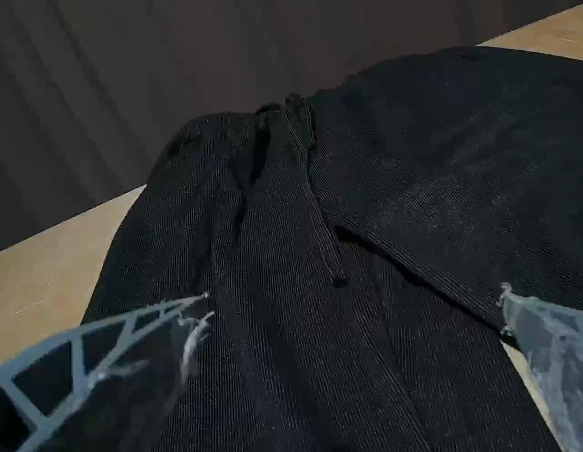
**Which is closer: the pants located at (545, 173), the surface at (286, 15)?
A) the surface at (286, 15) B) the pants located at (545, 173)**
B)

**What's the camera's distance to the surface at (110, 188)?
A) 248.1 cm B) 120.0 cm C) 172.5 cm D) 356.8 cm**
B)

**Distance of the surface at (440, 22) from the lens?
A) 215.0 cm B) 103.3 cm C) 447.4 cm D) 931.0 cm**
B)

